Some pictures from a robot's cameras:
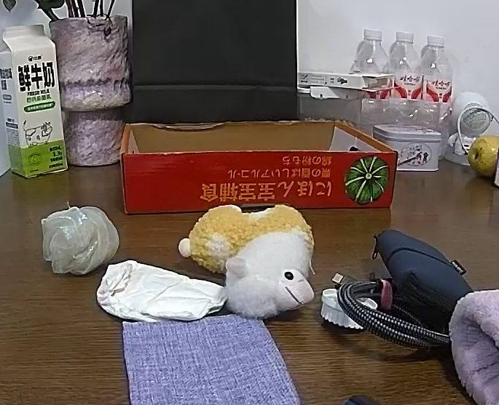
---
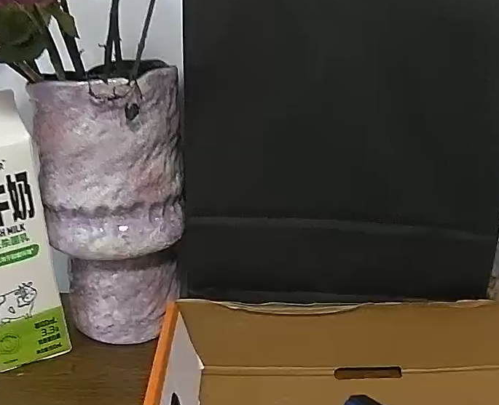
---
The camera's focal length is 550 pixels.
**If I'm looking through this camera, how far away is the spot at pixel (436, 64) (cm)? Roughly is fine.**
about 37cm

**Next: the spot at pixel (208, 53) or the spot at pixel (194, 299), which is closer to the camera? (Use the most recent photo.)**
the spot at pixel (208, 53)

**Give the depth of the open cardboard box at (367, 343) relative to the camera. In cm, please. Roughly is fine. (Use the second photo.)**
about 43cm

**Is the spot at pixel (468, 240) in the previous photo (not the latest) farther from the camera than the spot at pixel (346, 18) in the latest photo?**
yep

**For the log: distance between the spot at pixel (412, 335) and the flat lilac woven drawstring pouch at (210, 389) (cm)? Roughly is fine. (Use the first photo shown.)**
about 13cm

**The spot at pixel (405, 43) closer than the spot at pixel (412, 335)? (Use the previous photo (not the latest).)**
nope

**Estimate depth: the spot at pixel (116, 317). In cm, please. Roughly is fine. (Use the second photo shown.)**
about 46cm

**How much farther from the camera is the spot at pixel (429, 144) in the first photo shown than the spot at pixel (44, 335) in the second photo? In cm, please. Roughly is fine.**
43cm

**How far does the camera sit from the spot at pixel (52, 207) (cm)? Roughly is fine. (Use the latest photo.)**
about 42cm

